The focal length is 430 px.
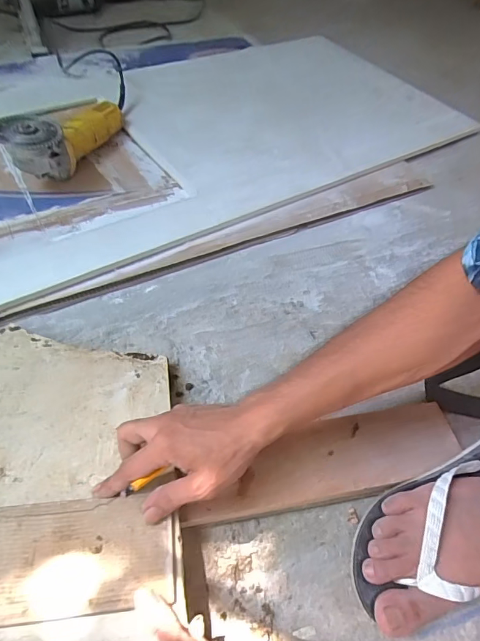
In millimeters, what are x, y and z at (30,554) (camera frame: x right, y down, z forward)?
(-181, 204, 352)

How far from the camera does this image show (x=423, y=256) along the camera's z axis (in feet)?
2.417

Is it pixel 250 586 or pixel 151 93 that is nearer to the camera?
pixel 250 586

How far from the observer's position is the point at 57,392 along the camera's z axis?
0.485 m

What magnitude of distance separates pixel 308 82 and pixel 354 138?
0.858ft

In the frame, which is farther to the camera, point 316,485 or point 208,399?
point 208,399

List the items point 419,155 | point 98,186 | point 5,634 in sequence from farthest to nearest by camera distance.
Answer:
point 419,155 → point 98,186 → point 5,634

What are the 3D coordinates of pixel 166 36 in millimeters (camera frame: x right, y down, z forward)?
(-197, -747, 1209)

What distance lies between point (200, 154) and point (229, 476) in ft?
2.115

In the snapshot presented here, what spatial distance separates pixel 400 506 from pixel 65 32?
1.364 meters

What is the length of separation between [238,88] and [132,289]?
0.627 m

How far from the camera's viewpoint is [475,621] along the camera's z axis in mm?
390

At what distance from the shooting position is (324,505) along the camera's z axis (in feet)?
1.475

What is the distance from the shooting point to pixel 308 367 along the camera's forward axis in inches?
15.10

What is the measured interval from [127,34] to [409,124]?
784mm

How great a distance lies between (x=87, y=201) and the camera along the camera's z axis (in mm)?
730

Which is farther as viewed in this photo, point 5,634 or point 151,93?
point 151,93

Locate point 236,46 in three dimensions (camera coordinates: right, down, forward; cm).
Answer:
(-0.9, -71.4, 119.6)

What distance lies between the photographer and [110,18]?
4.133ft

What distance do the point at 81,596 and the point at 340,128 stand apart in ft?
3.005

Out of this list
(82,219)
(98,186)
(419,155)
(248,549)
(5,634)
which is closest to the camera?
(5,634)

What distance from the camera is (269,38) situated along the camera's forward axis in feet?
4.050

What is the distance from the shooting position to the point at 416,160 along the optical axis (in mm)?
918
